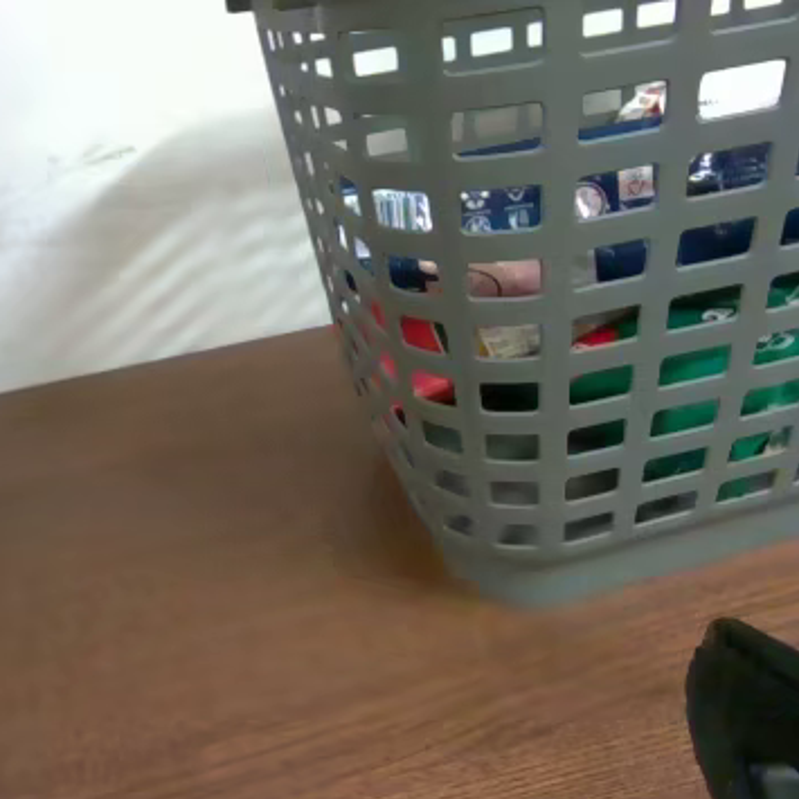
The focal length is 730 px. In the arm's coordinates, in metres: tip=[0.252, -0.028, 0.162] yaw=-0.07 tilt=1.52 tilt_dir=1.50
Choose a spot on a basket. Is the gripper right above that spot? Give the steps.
Basket: at (683, 210)
Where the gripper would land: below the picture
Offset right in the picture ≈ 0.107 m
Offset up in the picture ≈ 0.154 m
Picture right, in the arm's axes = (cos(yaw), sin(yaw)) = (cos(-0.07), sin(-0.07)) = (0.998, -0.070)
Picture up, in the arm's axes = (-sin(yaw), cos(yaw)) = (0.070, 0.998)
Move = offset right * picture right + offset up * picture up = 0.107 * (0.998, -0.070) + 0.154 * (0.070, 0.998) = (0.118, 0.146) m
New position = tip + move = (0.252, -0.028) + (0.118, 0.146) = (0.370, 0.118) m
Length of the move = sqrt(0.118^2 + 0.146^2) = 0.188 m
Lined up (within 0.02 m)? 0.188 >= 0.02, so no
